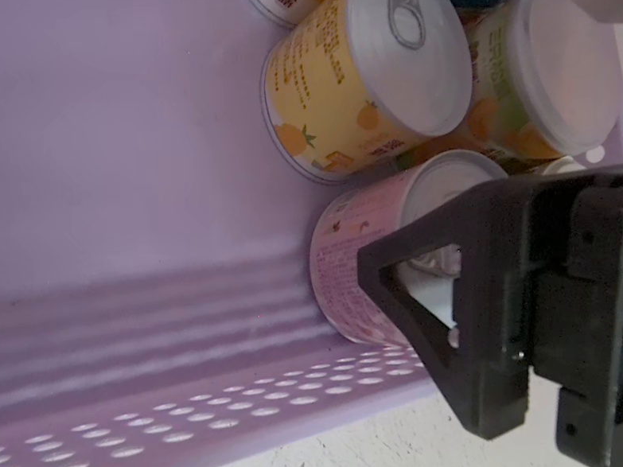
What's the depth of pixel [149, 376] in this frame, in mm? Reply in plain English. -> It's 205 millimeters away.
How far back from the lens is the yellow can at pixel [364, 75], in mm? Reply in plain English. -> Estimated at 224 millimeters.
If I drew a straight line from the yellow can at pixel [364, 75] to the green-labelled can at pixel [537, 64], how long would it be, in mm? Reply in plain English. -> About 82 millimeters.
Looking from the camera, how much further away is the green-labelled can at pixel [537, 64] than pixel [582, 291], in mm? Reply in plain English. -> 114 millimeters farther.
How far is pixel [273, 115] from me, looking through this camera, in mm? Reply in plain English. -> Maybe 263 millimeters.
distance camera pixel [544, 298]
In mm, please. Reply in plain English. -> About 149 millimeters.
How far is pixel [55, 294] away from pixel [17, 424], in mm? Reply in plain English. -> Estimated: 46 millimeters.
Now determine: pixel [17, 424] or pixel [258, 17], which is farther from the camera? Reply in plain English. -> Pixel [258, 17] is deeper.
